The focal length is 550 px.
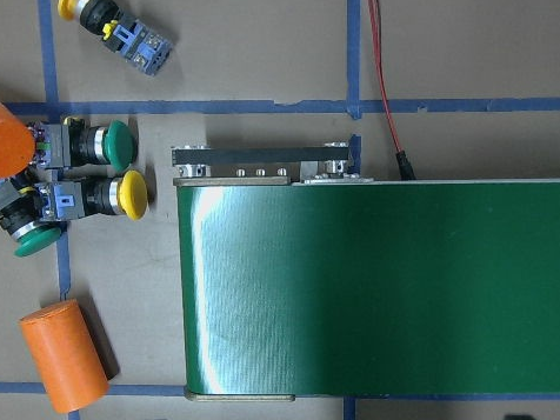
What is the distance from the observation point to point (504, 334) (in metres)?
0.364

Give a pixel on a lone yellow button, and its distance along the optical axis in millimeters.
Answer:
[98, 14], 403 millimeters

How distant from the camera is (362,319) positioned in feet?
1.210

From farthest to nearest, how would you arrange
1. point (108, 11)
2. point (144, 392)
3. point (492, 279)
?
1. point (144, 392)
2. point (108, 11)
3. point (492, 279)

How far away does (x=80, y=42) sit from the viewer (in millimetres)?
438

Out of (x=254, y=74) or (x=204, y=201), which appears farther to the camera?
(x=254, y=74)

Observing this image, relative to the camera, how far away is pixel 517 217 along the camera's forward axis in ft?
1.164

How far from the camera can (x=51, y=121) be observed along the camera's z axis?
44.9cm

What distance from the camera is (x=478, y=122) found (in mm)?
423

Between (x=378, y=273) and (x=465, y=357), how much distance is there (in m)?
0.084

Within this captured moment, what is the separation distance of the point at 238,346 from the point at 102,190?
0.158m

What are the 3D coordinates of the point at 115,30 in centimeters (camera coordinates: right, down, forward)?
(-11.7, -12.9, 39.9)

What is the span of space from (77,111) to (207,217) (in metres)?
0.161

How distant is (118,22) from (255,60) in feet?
0.338

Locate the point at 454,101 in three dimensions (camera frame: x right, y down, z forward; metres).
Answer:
(0.134, -0.083, 0.422)

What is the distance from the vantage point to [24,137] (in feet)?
1.298

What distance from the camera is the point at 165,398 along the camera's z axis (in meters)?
0.468

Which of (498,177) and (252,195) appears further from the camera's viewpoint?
(498,177)
